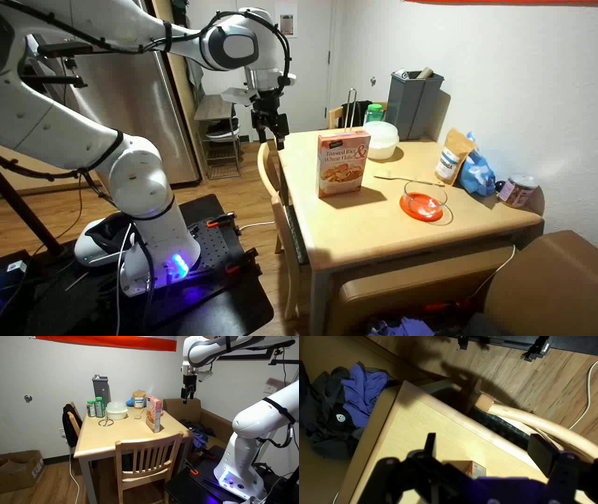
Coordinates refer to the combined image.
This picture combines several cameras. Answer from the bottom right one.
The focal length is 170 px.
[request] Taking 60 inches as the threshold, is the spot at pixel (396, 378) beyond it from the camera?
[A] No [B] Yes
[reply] [A]
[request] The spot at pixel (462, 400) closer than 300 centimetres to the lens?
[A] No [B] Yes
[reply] [B]
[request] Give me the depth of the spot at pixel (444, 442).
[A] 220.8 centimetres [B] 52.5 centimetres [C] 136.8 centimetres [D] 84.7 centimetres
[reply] [B]
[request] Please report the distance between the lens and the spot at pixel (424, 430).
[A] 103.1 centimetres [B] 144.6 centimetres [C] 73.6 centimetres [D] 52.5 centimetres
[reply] [D]
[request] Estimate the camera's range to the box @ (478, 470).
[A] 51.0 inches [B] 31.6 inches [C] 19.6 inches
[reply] [C]
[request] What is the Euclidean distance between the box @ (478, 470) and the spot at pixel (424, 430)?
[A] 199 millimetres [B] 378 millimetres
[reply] [A]
